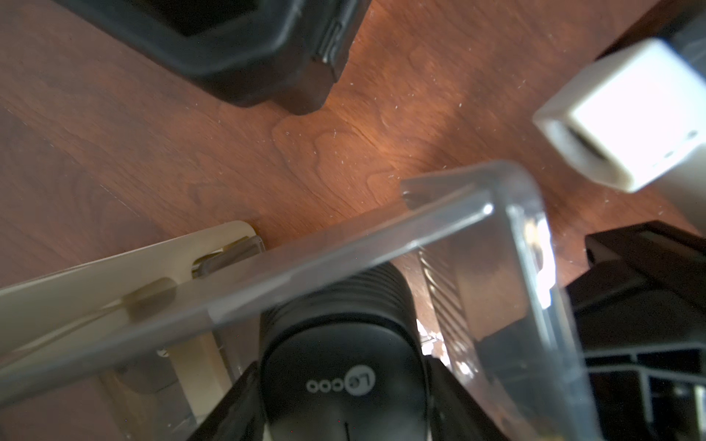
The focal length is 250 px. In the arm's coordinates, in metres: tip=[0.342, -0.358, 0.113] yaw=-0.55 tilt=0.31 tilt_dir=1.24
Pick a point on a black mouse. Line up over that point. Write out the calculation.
Black mouse: at (339, 404)
Where the gripper would land: (347, 367)
Error right in the picture ~ -0.002 m
Error up in the picture ~ -0.002 m
Picture right, in the arm's axes = (cos(yaw), sin(yaw)) = (cos(-0.55), sin(-0.55)) = (0.853, -0.523)
Picture up, in the arm's axes = (-sin(yaw), cos(yaw)) = (0.523, 0.853)
Move = error right * picture right + error up * picture up = -0.002 * (0.853, -0.523) + (-0.002) * (0.523, 0.853) = (-0.003, -0.001) m
Target = tip + move = (0.342, -0.358) + (-0.003, -0.001) = (0.339, -0.359) m
Distance to move = sqrt((-0.003)**2 + (-0.001)**2) = 0.003 m
Lined up to begin with (within 0.02 m)? 0.003 < 0.02, so yes
